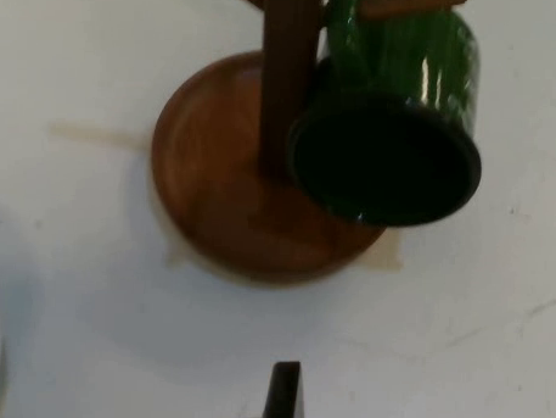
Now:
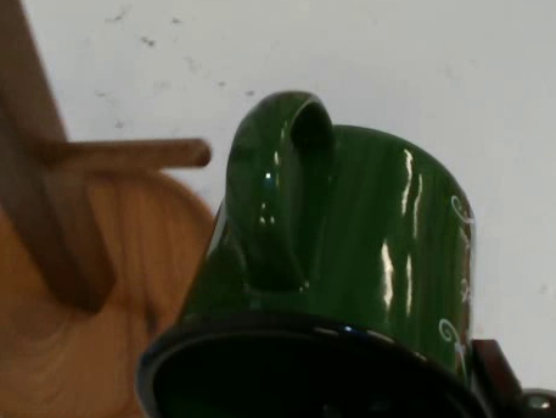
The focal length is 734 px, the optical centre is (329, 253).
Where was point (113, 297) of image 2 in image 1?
hidden
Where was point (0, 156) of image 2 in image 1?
[291, 16]
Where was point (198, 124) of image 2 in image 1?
hidden
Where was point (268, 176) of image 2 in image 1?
moved
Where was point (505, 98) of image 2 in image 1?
out of view
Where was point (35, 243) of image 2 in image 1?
[276, 108]
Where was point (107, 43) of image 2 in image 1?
out of view
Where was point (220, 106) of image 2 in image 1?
hidden
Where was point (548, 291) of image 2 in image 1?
out of view
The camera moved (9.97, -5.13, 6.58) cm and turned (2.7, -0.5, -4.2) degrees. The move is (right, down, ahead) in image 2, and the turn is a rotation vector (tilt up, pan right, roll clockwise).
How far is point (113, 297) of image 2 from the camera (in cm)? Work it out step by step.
Same point in image 1: hidden, so can't triangulate
Estimated depth ≈ 36.9 cm
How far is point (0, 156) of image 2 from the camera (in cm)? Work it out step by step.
Same point in image 1: (291, 16)
Lens distortion: small
Without the rotation = (291, 16) rotated by (-2.7, 0.5, 4.2) degrees = (314, 52)
Shift in x = 314 - 0 = 314 px
Pixels from centre = 314 - 329 = -15 px
Depth = (focal length × move right - pixels from centre × move ahead) / shift = (734 × 9.97 - (-15) × 6.58) / 314 = (7317.98 - (-98.7)) / 314 = 7416.68 / 314 = 23.6 cm
